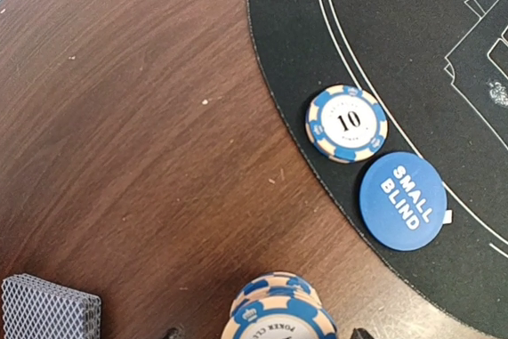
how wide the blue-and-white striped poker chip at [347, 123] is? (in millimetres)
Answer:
40 mm
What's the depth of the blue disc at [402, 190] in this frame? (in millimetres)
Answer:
136 mm
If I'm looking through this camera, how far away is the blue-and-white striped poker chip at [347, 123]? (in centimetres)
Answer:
14.0 cm
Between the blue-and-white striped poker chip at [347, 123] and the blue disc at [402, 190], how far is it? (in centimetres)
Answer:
4.3 cm
